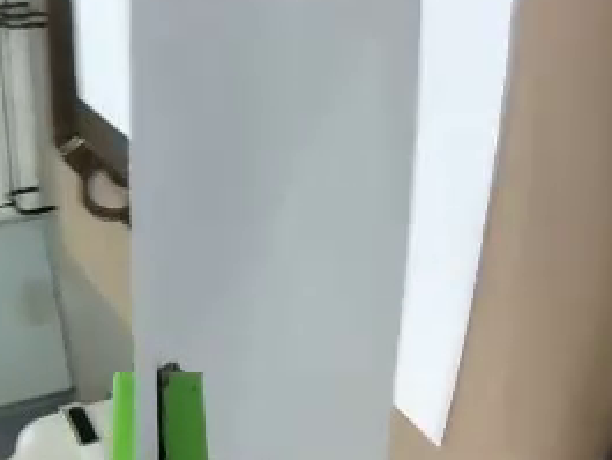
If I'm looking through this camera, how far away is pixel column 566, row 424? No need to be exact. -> 35 cm
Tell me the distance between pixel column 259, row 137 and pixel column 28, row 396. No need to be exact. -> 516 cm
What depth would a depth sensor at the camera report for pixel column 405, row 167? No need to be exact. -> 19 cm
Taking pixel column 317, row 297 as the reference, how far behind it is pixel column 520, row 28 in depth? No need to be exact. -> 16 cm
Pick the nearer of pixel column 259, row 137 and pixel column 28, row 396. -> Pixel column 259, row 137
